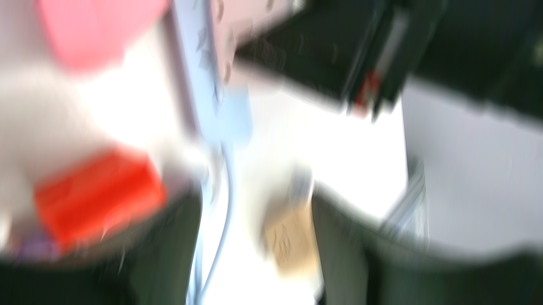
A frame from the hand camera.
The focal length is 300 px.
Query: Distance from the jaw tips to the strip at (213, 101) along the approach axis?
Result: 109 millimeters.
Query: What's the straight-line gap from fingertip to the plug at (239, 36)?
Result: 122 millimeters.
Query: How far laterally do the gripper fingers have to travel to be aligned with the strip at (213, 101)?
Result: Left 35 millimeters.
